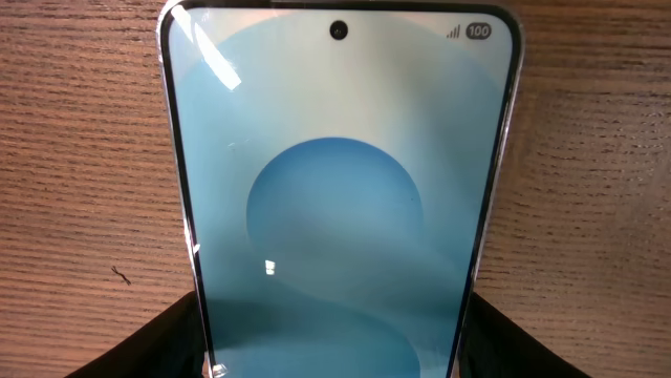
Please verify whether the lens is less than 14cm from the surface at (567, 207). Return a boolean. True
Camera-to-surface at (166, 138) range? 8.0cm
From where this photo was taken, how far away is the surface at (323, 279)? 8.2cm
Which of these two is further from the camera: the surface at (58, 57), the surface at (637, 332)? The surface at (637, 332)
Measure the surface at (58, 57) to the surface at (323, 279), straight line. 7.8cm
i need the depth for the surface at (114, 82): 7.6cm
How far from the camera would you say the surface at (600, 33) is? 7.1cm
